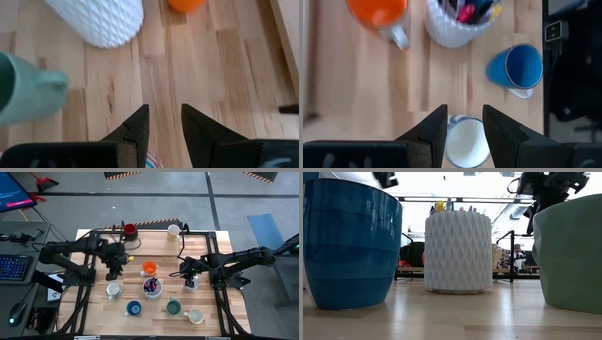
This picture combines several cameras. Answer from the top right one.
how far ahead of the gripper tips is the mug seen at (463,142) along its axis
102 mm.

